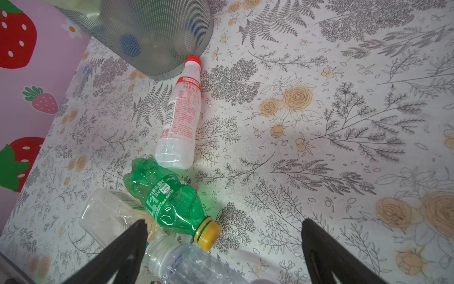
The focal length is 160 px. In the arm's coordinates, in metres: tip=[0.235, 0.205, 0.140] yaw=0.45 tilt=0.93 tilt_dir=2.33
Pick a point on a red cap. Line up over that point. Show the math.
Red cap: pixel (193, 58)
Where the gripper would land: (261, 218)
Error right in the picture ≈ -0.098 m
Error up in the picture ≈ 0.263 m
Picture right, in the arm's axes = (cos(yaw), sin(yaw)) = (cos(0.45), sin(0.45)) = (0.900, 0.435)
Picture up, in the arm's axes = (-sin(yaw), cos(yaw)) = (-0.435, 0.900)
Move = error right · picture right + error up · picture up = -0.098 · (0.900, 0.435) + 0.263 · (-0.435, 0.900) = (-0.203, 0.194) m
New position = tip + move = (0.235, 0.205) + (-0.203, 0.194) = (0.032, 0.399) m
Distance to move = √((-0.203)² + 0.194²) = 0.281 m
Already lined up (within 0.02 m)? 0.281 ≥ 0.02, so no
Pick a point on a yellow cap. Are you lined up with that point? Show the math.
Yellow cap: pixel (208, 231)
Where the gripper would land: (261, 218)
Error right in the picture ≈ -0.055 m
Error up in the picture ≈ -0.011 m
Picture right, in the arm's axes = (cos(yaw), sin(yaw)) = (cos(0.45), sin(0.45)) = (0.900, 0.435)
Picture up, in the arm's axes = (-sin(yaw), cos(yaw)) = (-0.435, 0.900)
Move = error right · picture right + error up · picture up = -0.055 · (0.900, 0.435) + (-0.011) · (-0.435, 0.900) = (-0.045, -0.034) m
New position = tip + move = (0.235, 0.205) + (-0.045, -0.034) = (0.190, 0.171) m
Distance to move = √((-0.045)² + (-0.034)²) = 0.056 m
Lined up (within 0.02 m)? 0.056 ≥ 0.02, so no
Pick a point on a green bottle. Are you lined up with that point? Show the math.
Green bottle: pixel (169, 199)
Where the gripper would land: (261, 218)
Error right in the picture ≈ -0.100 m
Error up in the picture ≈ 0.023 m
Picture right, in the arm's axes = (cos(yaw), sin(yaw)) = (cos(0.45), sin(0.45)) = (0.900, 0.435)
Picture up, in the arm's axes = (-sin(yaw), cos(yaw)) = (-0.435, 0.900)
Move = error right · picture right + error up · picture up = -0.100 · (0.900, 0.435) + 0.023 · (-0.435, 0.900) = (-0.100, -0.023) m
New position = tip + move = (0.235, 0.205) + (-0.100, -0.023) = (0.135, 0.182) m
Distance to move = √((-0.100)² + (-0.023)²) = 0.103 m
Lined up (within 0.02 m)? 0.103 ≥ 0.02, so no
